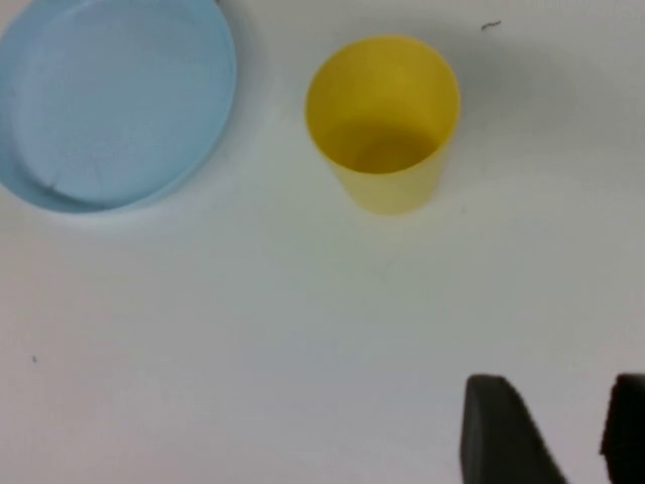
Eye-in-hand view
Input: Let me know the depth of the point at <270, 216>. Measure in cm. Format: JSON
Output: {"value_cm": 40}
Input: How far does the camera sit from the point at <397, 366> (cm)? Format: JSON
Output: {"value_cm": 36}
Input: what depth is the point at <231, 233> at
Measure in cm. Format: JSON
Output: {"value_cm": 41}
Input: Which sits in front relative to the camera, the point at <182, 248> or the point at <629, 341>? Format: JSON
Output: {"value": "point at <629, 341>"}
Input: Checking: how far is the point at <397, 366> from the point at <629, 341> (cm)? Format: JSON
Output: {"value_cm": 13}
